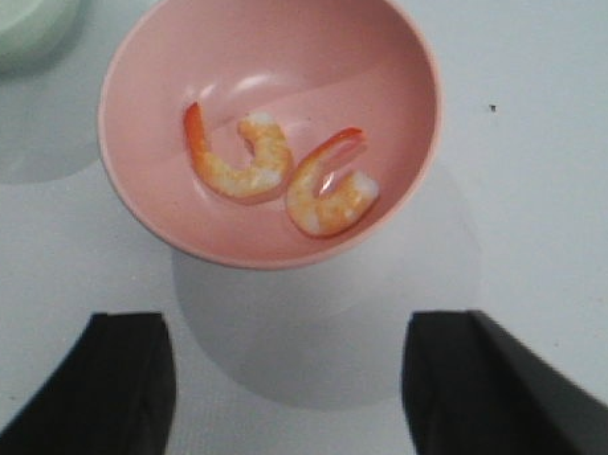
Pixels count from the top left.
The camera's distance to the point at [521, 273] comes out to 28.8cm.
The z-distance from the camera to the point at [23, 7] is 27.5cm.
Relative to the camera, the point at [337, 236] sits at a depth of 27.8cm.
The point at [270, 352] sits 28.2cm from the camera.
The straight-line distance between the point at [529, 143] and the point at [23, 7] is 23.6cm.
